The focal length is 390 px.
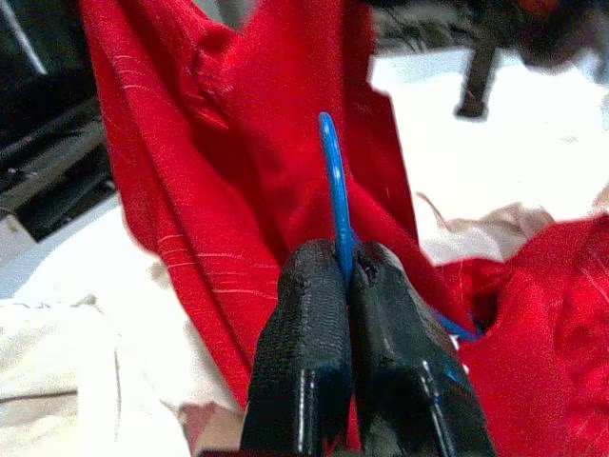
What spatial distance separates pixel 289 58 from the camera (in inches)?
5.66

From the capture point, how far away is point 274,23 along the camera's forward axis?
5.54 inches

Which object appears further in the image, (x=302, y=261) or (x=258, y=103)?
(x=258, y=103)

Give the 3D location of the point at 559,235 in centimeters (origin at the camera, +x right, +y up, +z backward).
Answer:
(18.2, -0.4, -28.1)

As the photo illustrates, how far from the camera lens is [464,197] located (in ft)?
1.113

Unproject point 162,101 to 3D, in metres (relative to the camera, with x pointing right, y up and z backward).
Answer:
(-0.065, 0.057, -0.173)

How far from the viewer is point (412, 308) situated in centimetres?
6.7

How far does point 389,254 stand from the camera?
0.084 meters

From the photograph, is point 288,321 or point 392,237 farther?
point 392,237

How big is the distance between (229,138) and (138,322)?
0.668 ft

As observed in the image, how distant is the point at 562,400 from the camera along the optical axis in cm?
19.4

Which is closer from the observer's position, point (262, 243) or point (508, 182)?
point (262, 243)

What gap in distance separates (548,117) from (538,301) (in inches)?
12.18

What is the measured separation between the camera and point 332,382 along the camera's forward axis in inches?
2.30

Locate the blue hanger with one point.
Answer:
(334, 196)

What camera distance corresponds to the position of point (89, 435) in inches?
9.27

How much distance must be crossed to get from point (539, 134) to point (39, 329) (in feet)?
1.708

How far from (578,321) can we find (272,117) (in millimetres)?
223
